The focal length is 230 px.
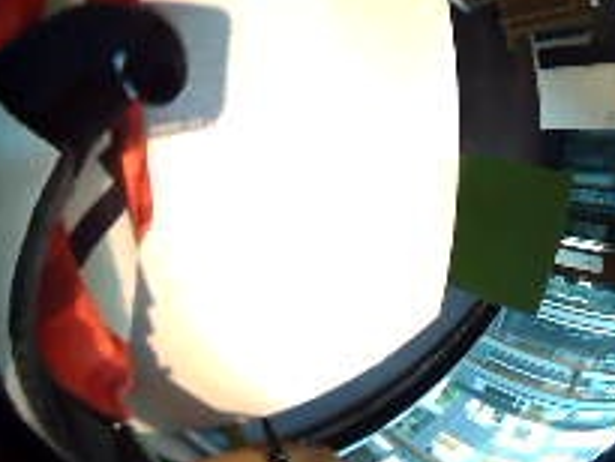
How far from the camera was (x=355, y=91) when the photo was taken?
0.076 meters

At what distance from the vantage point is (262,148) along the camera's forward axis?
2.67 inches

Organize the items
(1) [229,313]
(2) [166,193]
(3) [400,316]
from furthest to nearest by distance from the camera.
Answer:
(3) [400,316], (1) [229,313], (2) [166,193]

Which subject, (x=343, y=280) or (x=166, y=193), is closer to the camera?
(x=166, y=193)

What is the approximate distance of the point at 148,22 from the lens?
3.1 cm

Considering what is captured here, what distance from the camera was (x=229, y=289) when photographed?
7.9cm

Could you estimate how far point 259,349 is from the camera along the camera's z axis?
0.306ft

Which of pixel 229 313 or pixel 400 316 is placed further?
pixel 400 316

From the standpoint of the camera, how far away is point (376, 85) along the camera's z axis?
0.079 metres

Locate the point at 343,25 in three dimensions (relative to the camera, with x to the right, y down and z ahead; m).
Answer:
(0.013, -0.079, 0.063)

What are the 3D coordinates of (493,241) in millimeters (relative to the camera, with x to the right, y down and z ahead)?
(491, 58, 501)

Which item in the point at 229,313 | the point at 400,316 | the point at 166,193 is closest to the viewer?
the point at 166,193

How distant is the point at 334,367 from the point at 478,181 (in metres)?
0.676

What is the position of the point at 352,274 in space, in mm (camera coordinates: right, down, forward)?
(20, 20, 105)

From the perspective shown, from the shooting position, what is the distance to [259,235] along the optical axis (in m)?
0.077

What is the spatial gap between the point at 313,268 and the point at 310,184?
0.034 meters

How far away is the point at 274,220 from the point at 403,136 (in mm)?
72

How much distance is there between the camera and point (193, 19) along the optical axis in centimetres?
4.0

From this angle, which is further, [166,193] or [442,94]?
[442,94]

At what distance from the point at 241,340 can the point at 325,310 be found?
3.8 centimetres

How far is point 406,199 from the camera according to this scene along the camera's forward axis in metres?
0.108

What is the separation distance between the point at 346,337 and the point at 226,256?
0.080 m

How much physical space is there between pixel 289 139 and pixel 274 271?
48mm
